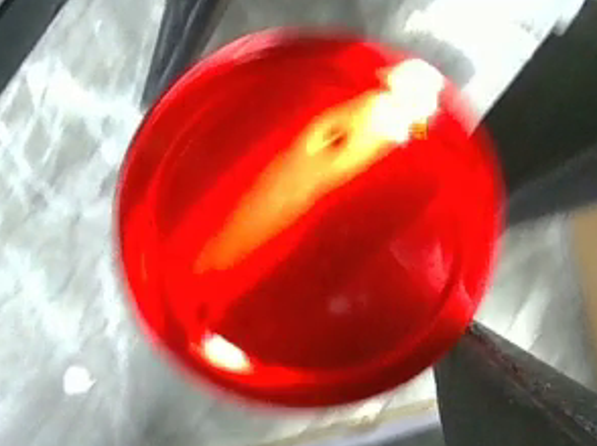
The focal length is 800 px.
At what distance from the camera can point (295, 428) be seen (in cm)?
26.7

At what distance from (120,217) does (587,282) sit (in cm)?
18.1

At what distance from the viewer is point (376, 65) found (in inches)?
4.87

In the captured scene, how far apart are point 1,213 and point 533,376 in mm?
180

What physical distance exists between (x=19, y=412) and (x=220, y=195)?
167 millimetres

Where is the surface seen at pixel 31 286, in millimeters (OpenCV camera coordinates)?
(-85, 20, 248)

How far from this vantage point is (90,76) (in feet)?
0.782

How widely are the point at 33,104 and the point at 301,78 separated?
0.142 m

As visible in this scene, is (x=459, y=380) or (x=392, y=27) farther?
(x=392, y=27)

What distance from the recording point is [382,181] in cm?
12.7

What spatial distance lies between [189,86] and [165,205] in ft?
0.062

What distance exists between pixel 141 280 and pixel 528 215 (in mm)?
75

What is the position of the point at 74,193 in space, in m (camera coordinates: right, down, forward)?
(-0.070, -0.009, 0.244)

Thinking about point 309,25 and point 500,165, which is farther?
point 309,25

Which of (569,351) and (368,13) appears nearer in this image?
(368,13)

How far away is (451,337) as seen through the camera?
5.24 inches

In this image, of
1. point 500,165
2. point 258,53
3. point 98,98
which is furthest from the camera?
point 98,98

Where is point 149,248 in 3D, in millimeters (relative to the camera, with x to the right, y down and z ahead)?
(-24, 4, 125)

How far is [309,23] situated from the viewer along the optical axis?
0.243 meters

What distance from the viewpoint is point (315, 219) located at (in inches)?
5.00

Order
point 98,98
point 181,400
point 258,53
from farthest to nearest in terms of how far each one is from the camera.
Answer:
1. point 181,400
2. point 98,98
3. point 258,53

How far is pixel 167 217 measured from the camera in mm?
124

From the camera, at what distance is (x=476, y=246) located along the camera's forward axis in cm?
13.1
